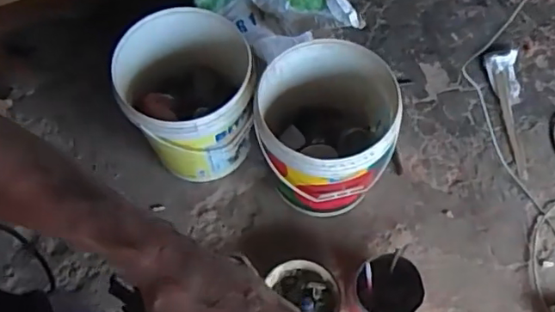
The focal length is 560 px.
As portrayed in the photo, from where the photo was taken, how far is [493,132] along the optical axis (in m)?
1.508

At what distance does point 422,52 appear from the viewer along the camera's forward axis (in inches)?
64.07

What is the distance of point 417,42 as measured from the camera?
1.641 metres

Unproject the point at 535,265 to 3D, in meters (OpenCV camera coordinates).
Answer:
(0.629, 0.266, 1.349)

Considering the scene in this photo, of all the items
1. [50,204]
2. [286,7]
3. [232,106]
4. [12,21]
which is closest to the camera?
[50,204]

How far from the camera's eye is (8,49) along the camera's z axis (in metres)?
1.601

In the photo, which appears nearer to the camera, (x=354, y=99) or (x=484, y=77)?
(x=354, y=99)

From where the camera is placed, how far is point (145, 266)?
0.396 metres

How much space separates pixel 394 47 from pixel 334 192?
0.609 meters

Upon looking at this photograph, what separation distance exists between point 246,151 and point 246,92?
25.8 centimetres

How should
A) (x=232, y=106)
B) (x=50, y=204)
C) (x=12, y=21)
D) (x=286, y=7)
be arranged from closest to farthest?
(x=50, y=204) → (x=232, y=106) → (x=286, y=7) → (x=12, y=21)

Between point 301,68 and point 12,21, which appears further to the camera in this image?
point 12,21

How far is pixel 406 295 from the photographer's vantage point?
1247 millimetres

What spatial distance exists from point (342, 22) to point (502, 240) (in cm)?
66.8

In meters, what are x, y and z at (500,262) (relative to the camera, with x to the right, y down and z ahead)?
(0.545, 0.261, 1.356)

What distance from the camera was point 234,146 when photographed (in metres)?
1.343

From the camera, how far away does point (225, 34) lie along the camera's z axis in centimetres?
133.0

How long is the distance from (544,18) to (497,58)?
9.17 inches

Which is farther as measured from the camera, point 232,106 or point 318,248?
point 318,248

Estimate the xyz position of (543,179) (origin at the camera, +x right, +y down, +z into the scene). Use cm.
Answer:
(69.7, 6.1, 144.7)

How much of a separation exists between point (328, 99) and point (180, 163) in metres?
0.396

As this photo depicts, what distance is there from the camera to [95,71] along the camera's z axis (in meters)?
1.724

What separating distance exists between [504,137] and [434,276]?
0.448 metres
